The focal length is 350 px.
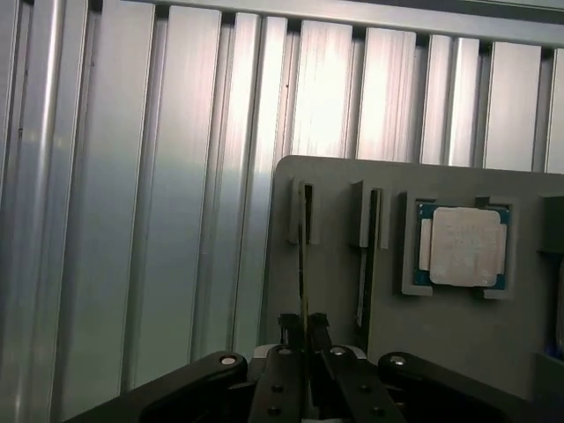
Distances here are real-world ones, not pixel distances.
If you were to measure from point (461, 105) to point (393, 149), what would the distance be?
0.167 feet

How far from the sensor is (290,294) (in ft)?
0.658

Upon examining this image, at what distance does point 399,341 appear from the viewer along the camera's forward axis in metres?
0.201

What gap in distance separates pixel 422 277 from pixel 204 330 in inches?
5.06

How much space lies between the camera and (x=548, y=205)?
0.201m

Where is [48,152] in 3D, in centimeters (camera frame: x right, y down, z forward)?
(-13.7, -3.8, 20.2)

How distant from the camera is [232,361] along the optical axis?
0.100 metres

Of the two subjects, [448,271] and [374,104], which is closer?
[448,271]

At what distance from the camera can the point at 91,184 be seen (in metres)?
0.202

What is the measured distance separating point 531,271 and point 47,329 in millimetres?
288

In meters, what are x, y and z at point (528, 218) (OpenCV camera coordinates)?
(0.148, 0.001, 0.205)

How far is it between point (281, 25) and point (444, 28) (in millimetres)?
100

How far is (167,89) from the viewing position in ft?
0.672

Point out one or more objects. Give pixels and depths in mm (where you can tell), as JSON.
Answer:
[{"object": "ribbed metal table", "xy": [133, 221], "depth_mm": 203}, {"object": "square processor chip", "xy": [463, 246], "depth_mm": 189}, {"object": "grey holder", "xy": [459, 343], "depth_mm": 202}, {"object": "ram", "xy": [305, 255]}]

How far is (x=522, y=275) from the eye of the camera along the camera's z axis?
0.670ft

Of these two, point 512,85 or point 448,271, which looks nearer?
point 448,271

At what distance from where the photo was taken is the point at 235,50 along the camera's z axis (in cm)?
20.7
